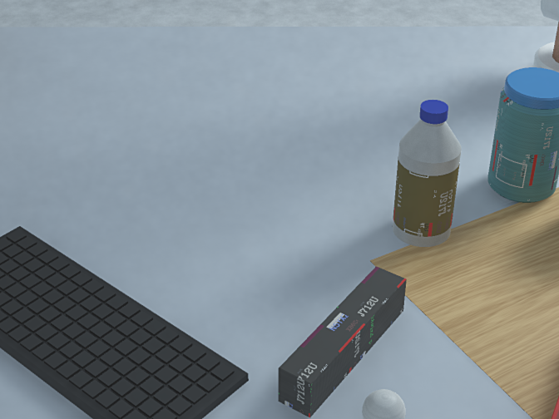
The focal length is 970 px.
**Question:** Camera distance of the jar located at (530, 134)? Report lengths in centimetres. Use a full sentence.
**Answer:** Measured from the camera, the jar located at (530, 134) is 111.6 centimeters away.

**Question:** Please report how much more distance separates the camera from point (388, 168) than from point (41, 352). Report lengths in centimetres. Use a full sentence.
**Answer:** The additional distance from the camera to point (388, 168), beyond point (41, 352), is 28.8 centimeters.

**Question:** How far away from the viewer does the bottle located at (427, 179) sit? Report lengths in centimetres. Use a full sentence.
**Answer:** The camera sees the bottle located at (427, 179) at a depth of 105.4 centimeters.

